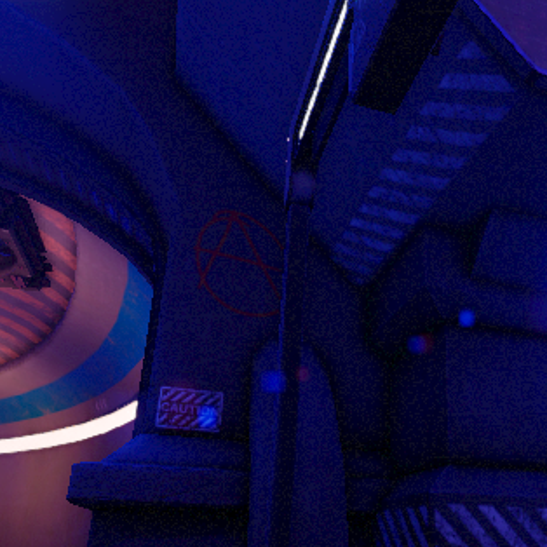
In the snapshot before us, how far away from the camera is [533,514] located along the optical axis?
601 cm

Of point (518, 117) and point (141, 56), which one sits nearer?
point (518, 117)

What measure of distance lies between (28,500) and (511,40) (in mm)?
33078

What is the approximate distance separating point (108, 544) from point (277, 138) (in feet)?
20.4

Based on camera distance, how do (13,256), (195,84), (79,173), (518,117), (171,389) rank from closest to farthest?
1. (518,117)
2. (171,389)
3. (195,84)
4. (79,173)
5. (13,256)

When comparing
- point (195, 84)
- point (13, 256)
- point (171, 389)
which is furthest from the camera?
point (13, 256)

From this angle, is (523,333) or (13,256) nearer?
(523,333)

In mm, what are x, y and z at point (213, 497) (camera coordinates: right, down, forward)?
(-766, 2917, 7038)

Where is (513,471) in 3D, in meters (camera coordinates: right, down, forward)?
(3.03, 2.50, 6.43)

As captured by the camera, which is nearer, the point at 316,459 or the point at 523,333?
the point at 316,459

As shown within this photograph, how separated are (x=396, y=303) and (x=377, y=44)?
529cm

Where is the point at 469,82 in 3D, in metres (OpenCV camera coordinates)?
(2.01, -1.89, 5.76)

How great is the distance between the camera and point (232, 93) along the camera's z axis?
9.42 m

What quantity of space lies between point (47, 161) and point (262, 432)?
8.34 metres

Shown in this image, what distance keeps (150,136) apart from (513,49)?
21.2ft

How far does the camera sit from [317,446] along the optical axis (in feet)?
22.7

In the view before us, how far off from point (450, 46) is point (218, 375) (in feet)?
17.5

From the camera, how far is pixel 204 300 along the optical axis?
897 cm

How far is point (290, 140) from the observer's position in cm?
608

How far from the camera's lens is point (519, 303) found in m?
7.29

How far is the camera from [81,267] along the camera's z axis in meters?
18.2

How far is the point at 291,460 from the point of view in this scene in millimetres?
4581

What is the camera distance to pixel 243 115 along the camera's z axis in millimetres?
9531
